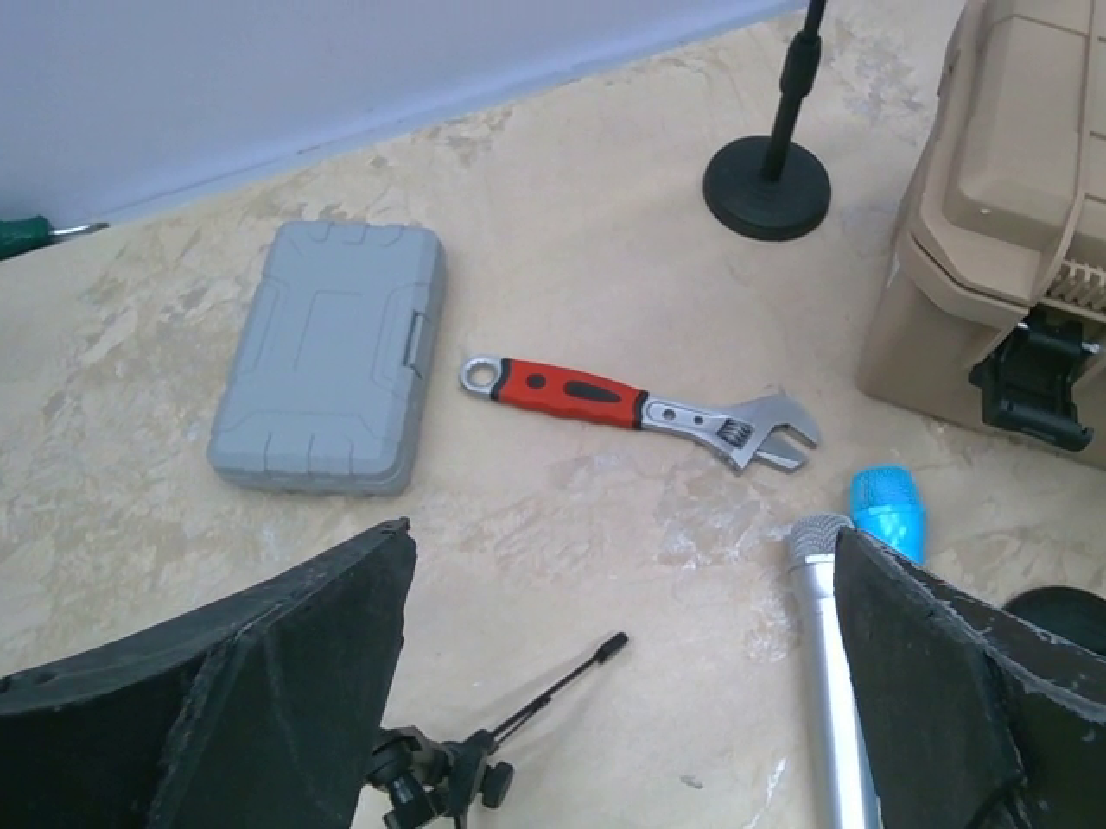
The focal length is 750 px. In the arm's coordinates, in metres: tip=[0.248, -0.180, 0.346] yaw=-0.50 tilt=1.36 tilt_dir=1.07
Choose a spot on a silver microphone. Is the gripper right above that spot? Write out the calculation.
Silver microphone: at (844, 776)
Where the gripper would land: (618, 738)
Offset right in the picture ≈ 0.126 m
Offset up in the picture ≈ -0.021 m
Picture right, in the arm's axes = (cos(yaw), sin(yaw)) = (cos(-0.50), sin(-0.50)) = (0.878, -0.479)
Picture up, in the arm's axes = (-sin(yaw), cos(yaw)) = (0.479, 0.878)
Move = offset right × picture right + offset up × picture up = 0.126 × (0.878, -0.479) + (-0.021) × (0.479, 0.878) = (0.101, -0.079) m
Target = tip + move = (0.248, -0.180) + (0.101, -0.079) = (0.349, -0.259) m
Length of the move = √(0.101² + (-0.079)²) = 0.128 m
Lined up (within 0.02 m)? 0.128 ≥ 0.02, so no
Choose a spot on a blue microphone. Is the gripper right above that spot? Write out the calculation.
Blue microphone: at (889, 517)
Where the gripper would land: (618, 738)
Offset right in the picture ≈ 0.166 m
Offset up in the picture ≈ 0.126 m
Picture right, in the arm's axes = (cos(yaw), sin(yaw)) = (cos(-0.50), sin(-0.50)) = (0.878, -0.479)
Picture up, in the arm's axes = (-sin(yaw), cos(yaw)) = (0.479, 0.878)
Move = offset right × picture right + offset up × picture up = 0.166 × (0.878, -0.479) + 0.126 × (0.479, 0.878) = (0.206, 0.031) m
Target = tip + move = (0.248, -0.180) + (0.206, 0.031) = (0.454, -0.149) m
Length of the move = √(0.206² + 0.031²) = 0.208 m
Lined up (within 0.02 m)? 0.208 ≥ 0.02, so no
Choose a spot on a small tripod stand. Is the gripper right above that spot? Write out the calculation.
Small tripod stand: at (431, 776)
Where the gripper would land: (618, 738)
Offset right in the picture ≈ -0.068 m
Offset up in the picture ≈ -0.032 m
Picture right, in the arm's axes = (cos(yaw), sin(yaw)) = (cos(-0.50), sin(-0.50)) = (0.878, -0.479)
Picture up, in the arm's axes = (-sin(yaw), cos(yaw)) = (0.479, 0.878)
Move = offset right × picture right + offset up × picture up = -0.068 × (0.878, -0.479) + (-0.032) × (0.479, 0.878) = (-0.075, 0.004) m
Target = tip + move = (0.248, -0.180) + (-0.075, 0.004) = (0.173, -0.176) m
Length of the move = √((-0.075)² + 0.004²) = 0.075 m
Lined up (within 0.02 m)? 0.075 ≥ 0.02, so no
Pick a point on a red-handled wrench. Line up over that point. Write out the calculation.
Red-handled wrench: at (553, 389)
Where the gripper would land: (618, 738)
Offset right in the picture ≈ -0.052 m
Offset up in the picture ≈ 0.223 m
Picture right, in the arm's axes = (cos(yaw), sin(yaw)) = (cos(-0.50), sin(-0.50)) = (0.878, -0.479)
Picture up, in the arm's axes = (-sin(yaw), cos(yaw)) = (0.479, 0.878)
Move = offset right × picture right + offset up × picture up = -0.052 × (0.878, -0.479) + 0.223 × (0.479, 0.878) = (0.061, 0.221) m
Target = tip + move = (0.248, -0.180) + (0.061, 0.221) = (0.309, 0.041) m
Length of the move = √(0.061² + 0.221²) = 0.229 m
Lined up to begin with (within 0.02 m)? 0.229 ≥ 0.02, so no
